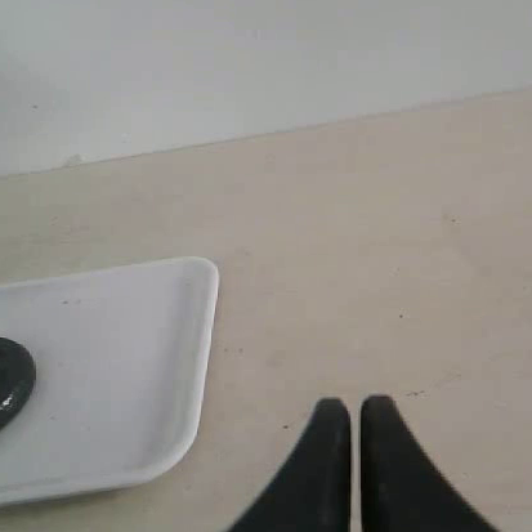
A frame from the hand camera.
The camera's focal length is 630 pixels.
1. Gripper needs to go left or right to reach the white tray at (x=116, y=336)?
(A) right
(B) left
B
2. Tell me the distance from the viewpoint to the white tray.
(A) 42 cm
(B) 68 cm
A
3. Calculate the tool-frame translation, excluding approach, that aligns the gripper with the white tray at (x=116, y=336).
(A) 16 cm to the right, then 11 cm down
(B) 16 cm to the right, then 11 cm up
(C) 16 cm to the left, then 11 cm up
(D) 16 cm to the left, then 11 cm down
D
